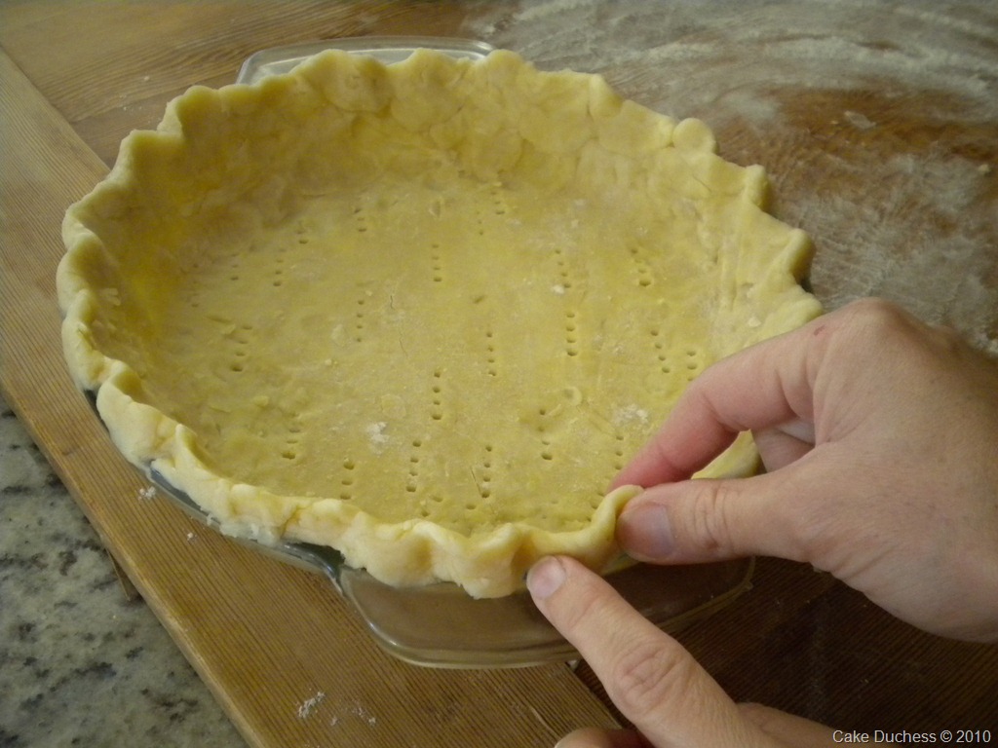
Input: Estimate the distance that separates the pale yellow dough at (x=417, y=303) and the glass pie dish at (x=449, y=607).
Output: Around 13.7 cm, point to point.
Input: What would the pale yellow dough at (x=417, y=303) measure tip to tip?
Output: Somewhere around 27.2 cm.
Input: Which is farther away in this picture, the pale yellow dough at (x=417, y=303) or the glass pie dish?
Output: Farther: the pale yellow dough
